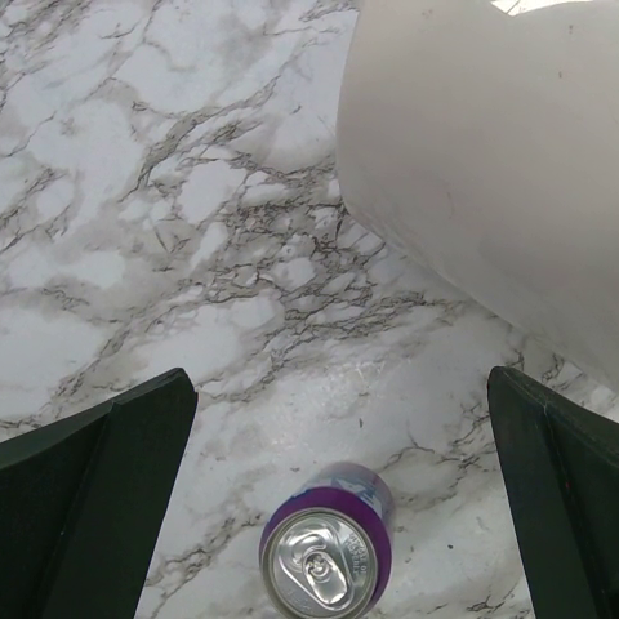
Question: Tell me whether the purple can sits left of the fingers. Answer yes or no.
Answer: Yes.

